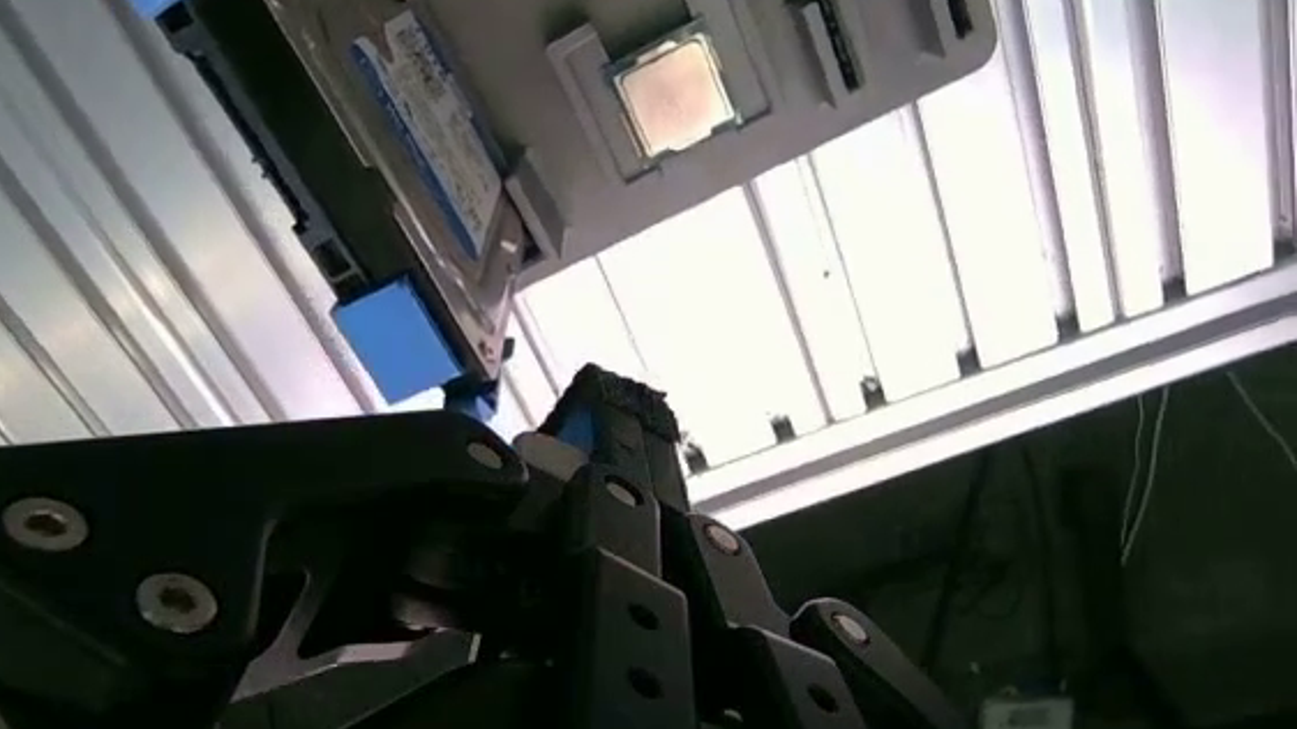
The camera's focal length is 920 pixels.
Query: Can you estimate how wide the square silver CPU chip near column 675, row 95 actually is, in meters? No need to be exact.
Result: 0.03 meters
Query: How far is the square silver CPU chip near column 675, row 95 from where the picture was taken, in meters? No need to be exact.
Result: 0.31 meters
